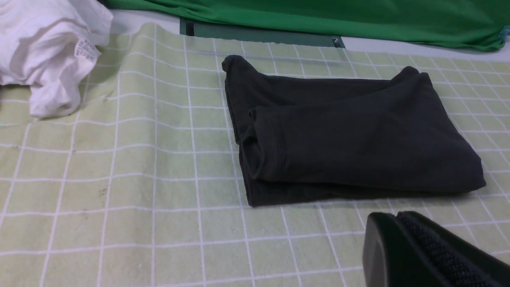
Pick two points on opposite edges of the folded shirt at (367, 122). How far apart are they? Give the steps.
Actual span ≈ 31.3 cm
Endpoints: (233, 131), (449, 118)
Span in pixels = √((449 - 233)² + (131 - 118)²) = 216 px
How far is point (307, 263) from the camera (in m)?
0.38
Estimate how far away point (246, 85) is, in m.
0.51
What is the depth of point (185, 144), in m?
0.45
